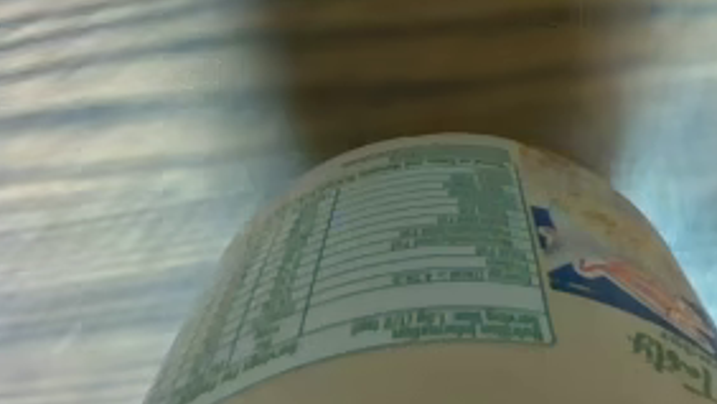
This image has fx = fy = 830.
What's the distance to the point at 31,275 from the camera position? Round it. Tell me briefly. In camera coordinates, the point at 31,275 has a depth of 16 cm.
Would you say the point at 606,229 sits under 20 cm away from the camera? (Y/N) Y
what is distance of the point at 517,339 to the camera
Round it. Tell me briefly. The distance between the lens and the point at 517,339 is 7 cm.
What is the true 3D distance from the point at 606,229 to the point at 6,382? Round it. Tell me briefly. The 3D distance between the point at 606,229 and the point at 6,382 comes to 13 cm.
